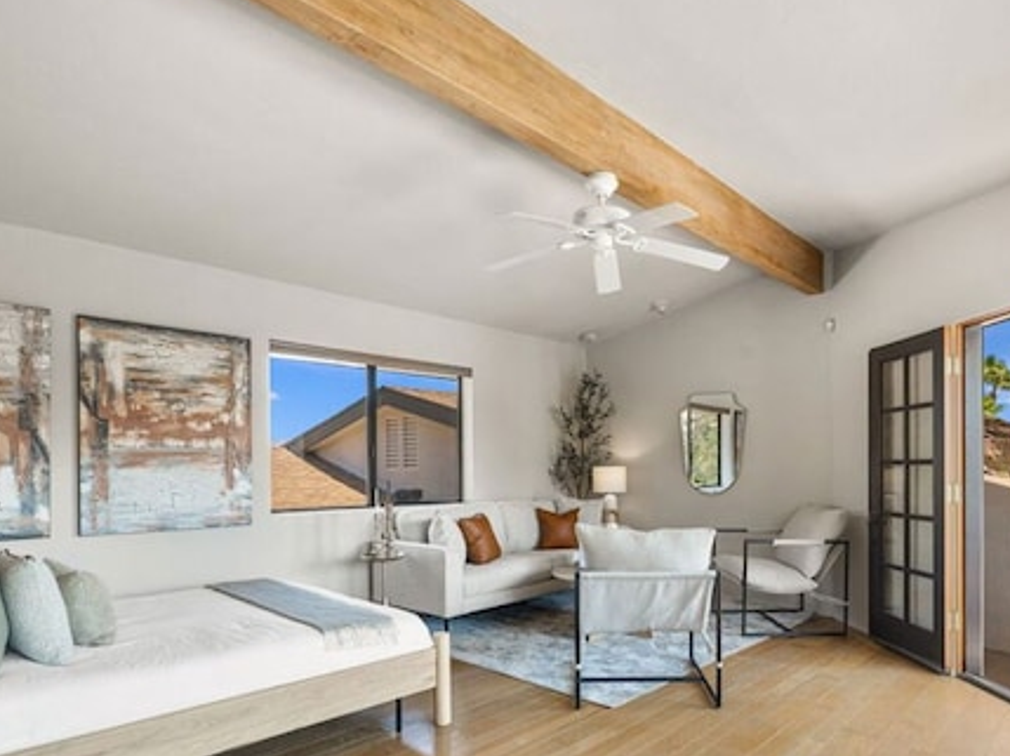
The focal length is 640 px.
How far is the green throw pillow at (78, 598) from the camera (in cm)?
245.1
